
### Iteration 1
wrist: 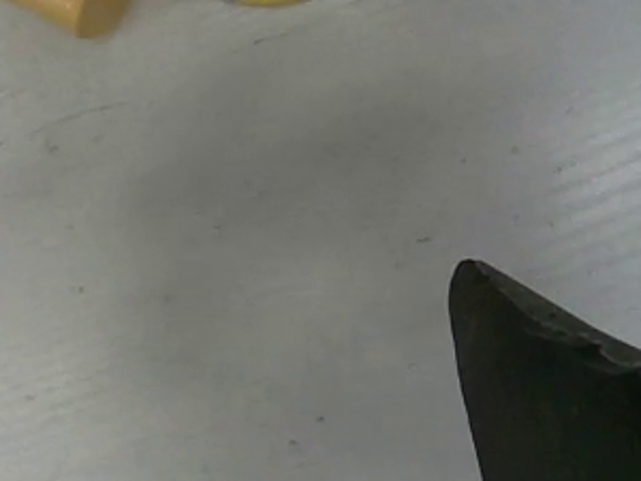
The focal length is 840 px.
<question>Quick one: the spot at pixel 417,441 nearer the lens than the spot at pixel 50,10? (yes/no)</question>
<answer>No</answer>
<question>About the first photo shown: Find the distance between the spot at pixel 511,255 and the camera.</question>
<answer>199 mm</answer>

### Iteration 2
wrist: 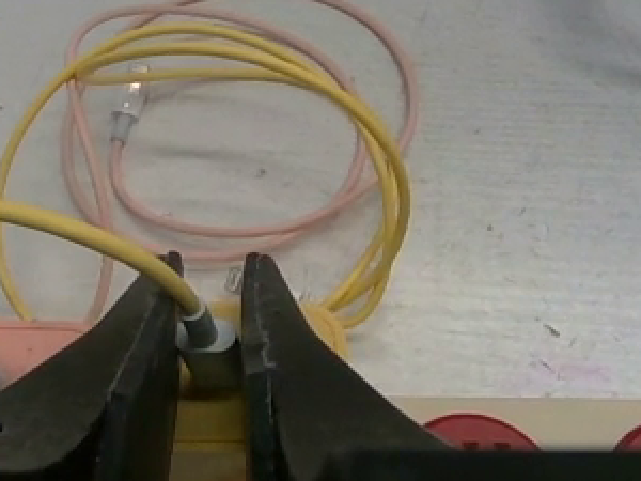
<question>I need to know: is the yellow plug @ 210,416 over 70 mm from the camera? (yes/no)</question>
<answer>Yes</answer>
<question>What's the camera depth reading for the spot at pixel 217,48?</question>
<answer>260 mm</answer>
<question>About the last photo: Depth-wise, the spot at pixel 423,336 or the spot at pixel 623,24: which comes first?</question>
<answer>The spot at pixel 423,336</answer>
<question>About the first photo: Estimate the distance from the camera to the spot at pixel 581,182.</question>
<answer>192 mm</answer>
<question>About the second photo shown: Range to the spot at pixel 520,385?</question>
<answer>215 mm</answer>
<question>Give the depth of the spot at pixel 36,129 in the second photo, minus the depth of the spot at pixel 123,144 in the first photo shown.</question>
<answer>48 mm</answer>
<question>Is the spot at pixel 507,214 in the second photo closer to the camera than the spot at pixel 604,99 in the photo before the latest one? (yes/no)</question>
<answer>No</answer>
